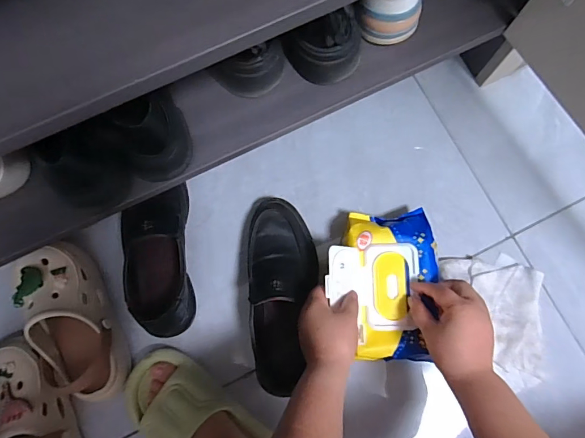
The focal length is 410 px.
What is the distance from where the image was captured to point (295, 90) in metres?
0.535

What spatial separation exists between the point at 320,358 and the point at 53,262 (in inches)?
15.41

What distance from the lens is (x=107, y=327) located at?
1.822 feet

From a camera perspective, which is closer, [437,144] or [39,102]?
[39,102]

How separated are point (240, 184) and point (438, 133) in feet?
1.072

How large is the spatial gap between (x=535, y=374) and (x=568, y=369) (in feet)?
0.172

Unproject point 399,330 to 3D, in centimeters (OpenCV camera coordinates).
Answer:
(13.9, 14.5, 52.9)

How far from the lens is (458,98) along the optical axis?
0.669 m

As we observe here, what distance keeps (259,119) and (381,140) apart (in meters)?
0.221

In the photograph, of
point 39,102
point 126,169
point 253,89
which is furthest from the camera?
point 253,89

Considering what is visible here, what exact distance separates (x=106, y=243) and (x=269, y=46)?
0.388 metres

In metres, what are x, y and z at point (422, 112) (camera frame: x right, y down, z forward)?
(0.211, -0.172, 0.662)

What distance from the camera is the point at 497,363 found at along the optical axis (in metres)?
0.579

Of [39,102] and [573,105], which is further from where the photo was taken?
[573,105]

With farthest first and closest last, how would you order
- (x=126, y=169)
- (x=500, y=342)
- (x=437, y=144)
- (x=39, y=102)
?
(x=437, y=144), (x=500, y=342), (x=126, y=169), (x=39, y=102)

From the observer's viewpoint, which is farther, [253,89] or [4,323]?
[4,323]

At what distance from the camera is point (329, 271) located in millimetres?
505

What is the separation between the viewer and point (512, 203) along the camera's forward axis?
0.638m

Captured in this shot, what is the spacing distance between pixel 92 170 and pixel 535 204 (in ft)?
2.048

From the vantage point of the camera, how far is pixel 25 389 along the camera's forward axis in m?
0.527

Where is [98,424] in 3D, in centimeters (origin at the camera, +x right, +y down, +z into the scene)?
(-27.6, 29.3, 58.1)

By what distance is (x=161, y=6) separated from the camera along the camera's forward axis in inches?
12.69

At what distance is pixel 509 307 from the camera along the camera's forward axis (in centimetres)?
59.2
